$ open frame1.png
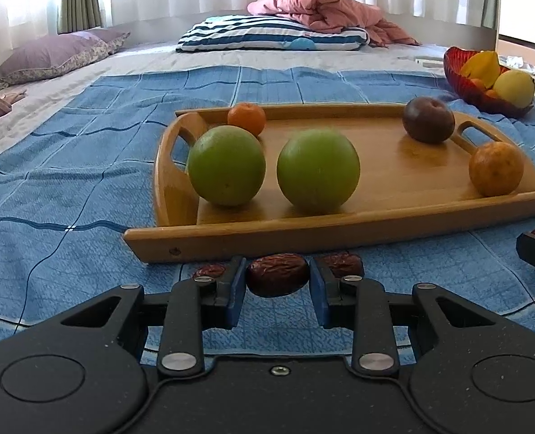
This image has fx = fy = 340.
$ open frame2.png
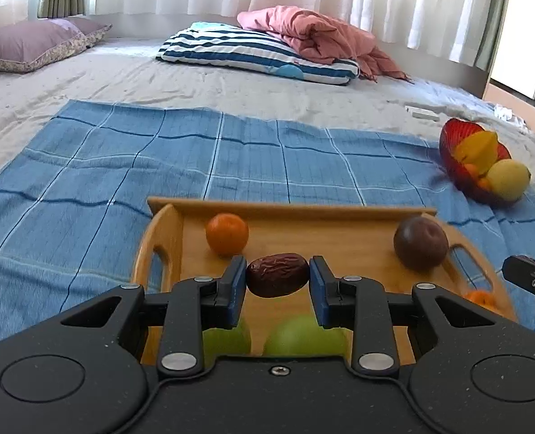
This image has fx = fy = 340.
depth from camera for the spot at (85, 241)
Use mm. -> roughly 313mm
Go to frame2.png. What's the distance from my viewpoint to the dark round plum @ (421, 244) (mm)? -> roughly 332mm
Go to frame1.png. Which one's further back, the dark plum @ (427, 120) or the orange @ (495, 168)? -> the dark plum
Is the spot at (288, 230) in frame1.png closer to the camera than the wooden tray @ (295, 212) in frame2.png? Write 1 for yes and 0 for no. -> 1
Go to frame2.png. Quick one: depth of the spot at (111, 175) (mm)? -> roughly 404mm
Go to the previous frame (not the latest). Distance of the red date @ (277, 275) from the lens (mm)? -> roughly 137mm
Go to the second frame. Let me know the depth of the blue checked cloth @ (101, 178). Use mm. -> roughly 400mm
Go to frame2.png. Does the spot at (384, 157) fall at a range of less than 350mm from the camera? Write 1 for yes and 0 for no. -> 0
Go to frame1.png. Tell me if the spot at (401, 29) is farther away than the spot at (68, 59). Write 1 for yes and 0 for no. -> 1
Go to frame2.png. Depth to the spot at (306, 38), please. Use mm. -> roughly 1022mm
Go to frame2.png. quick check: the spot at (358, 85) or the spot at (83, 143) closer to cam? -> the spot at (83, 143)
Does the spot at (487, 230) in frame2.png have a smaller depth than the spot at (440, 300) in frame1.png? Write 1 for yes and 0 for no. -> 0
